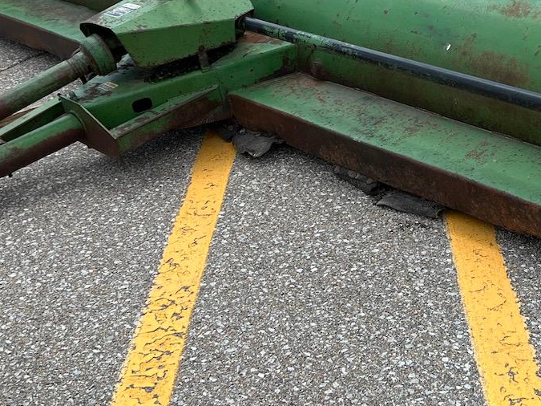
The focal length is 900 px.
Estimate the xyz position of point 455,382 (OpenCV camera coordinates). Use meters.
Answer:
(0.49, 0.47, 2.39)

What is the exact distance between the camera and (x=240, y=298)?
9.46 ft

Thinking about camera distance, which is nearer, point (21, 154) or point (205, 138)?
point (21, 154)

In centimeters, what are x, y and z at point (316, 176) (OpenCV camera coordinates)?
(18, -10, 348)

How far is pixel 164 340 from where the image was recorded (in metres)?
2.77

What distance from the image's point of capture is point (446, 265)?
283 centimetres

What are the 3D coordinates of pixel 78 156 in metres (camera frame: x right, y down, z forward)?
(-0.80, -0.20, 3.96)

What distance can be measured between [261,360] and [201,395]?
19 centimetres

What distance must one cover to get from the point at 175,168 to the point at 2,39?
2.20 m

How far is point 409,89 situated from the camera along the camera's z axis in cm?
317

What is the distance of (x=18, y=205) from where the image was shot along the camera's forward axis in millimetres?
3665

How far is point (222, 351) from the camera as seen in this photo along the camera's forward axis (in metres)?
2.67

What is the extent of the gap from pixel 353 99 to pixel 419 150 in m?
0.47

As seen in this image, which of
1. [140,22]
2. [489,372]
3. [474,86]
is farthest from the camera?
[140,22]

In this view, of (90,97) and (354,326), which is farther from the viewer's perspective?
(90,97)

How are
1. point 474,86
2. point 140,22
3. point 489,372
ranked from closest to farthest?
point 489,372
point 474,86
point 140,22

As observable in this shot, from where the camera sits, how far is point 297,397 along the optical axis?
2.44m

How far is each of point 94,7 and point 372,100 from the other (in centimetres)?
180

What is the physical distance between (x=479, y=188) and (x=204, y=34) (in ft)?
4.28

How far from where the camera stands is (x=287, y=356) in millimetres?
2596

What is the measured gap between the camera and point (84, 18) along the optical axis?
14.7 feet

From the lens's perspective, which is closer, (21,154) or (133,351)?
(133,351)

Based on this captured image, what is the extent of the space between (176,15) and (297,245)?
3.32ft
